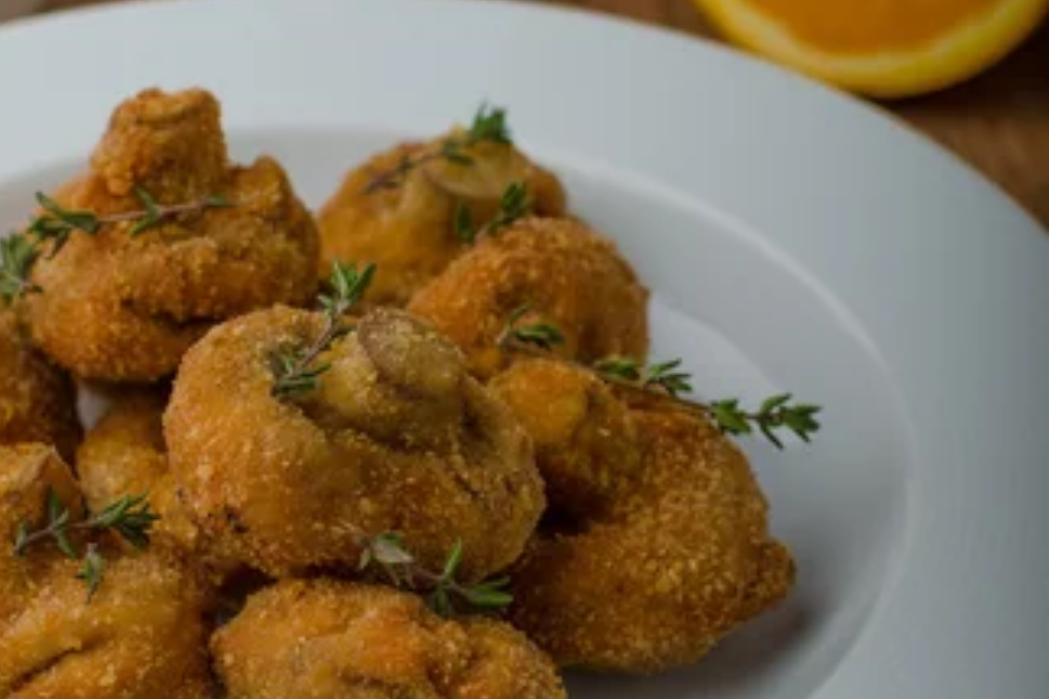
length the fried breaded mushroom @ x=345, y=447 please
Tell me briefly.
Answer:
Maybe 0.054 m.
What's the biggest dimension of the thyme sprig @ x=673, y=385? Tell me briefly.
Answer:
It measures roughly 0.051 m.
